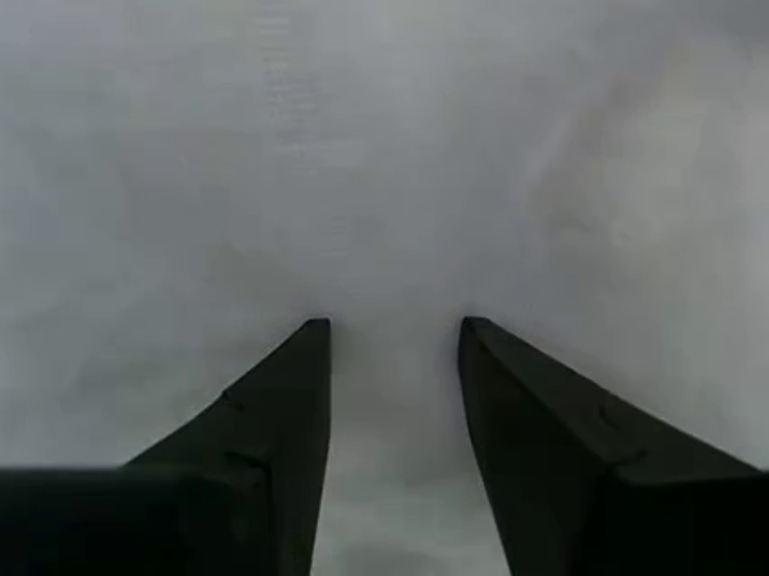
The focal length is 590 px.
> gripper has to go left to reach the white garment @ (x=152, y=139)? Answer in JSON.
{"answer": true}
